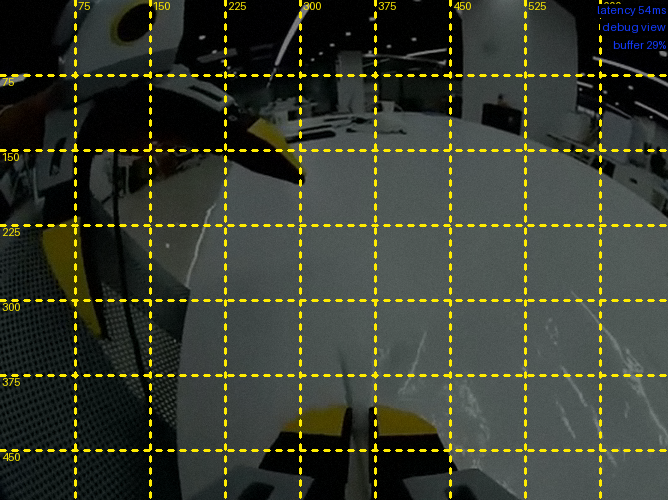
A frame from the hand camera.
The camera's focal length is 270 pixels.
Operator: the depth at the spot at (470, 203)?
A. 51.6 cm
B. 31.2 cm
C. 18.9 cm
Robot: B
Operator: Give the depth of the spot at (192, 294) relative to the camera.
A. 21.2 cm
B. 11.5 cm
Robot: A
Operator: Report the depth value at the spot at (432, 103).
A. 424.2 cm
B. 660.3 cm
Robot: A
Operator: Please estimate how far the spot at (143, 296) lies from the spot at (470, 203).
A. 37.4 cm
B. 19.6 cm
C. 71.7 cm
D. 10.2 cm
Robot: A
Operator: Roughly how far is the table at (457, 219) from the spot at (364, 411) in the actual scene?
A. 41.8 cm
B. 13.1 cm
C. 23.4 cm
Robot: C
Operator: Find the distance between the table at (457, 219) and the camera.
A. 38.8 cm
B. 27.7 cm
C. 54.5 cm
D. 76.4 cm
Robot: B
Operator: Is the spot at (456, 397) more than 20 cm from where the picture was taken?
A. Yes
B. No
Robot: B
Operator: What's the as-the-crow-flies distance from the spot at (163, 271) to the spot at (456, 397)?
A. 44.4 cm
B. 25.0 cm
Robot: B
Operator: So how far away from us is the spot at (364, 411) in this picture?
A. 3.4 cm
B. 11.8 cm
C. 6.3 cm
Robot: B
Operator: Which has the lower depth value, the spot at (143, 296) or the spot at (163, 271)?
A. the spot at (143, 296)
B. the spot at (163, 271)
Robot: A
